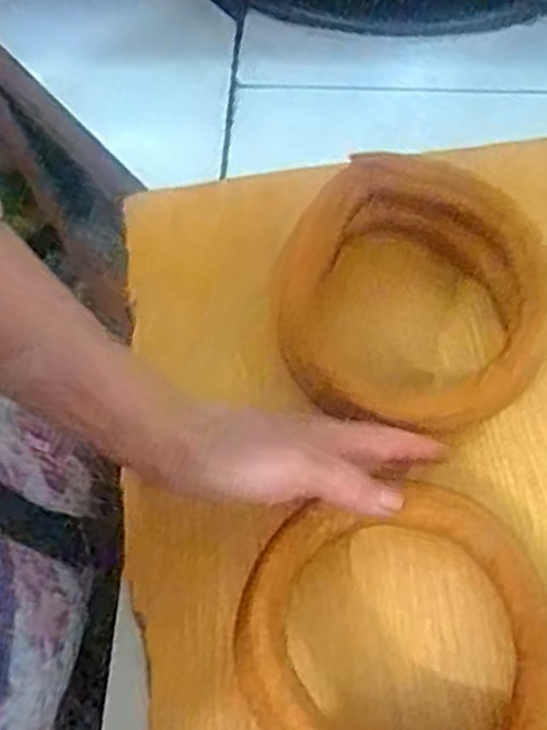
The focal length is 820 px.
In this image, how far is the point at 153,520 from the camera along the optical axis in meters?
0.498

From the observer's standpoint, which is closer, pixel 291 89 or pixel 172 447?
pixel 172 447

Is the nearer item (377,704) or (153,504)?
(377,704)

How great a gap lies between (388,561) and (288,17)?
43.6cm

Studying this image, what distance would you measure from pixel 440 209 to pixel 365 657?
10.65 inches

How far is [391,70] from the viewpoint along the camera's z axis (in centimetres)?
62.4

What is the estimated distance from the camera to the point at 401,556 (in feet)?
1.565

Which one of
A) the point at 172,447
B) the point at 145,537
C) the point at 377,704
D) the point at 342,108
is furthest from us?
the point at 342,108

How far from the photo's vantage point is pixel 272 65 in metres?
0.647

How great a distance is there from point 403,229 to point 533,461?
169mm

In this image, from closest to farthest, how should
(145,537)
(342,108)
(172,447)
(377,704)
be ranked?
(172,447) → (377,704) → (145,537) → (342,108)

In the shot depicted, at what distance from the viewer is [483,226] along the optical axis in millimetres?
496

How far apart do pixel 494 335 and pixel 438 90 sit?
22.0cm

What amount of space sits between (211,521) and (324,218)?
0.694ft

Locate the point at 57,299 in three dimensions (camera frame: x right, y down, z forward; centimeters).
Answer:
(-8.8, -2.7, 35.4)

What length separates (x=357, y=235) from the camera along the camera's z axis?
1.787 feet

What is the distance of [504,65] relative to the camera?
24.70 inches

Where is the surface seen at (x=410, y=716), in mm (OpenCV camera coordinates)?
(76, 192, 447)

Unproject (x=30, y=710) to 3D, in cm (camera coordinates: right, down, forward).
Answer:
(-11.3, 16.3, 40.6)

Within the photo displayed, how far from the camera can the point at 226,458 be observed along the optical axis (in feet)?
1.208

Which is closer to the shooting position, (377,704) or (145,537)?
(377,704)

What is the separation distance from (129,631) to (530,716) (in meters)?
0.224

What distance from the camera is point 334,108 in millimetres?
636
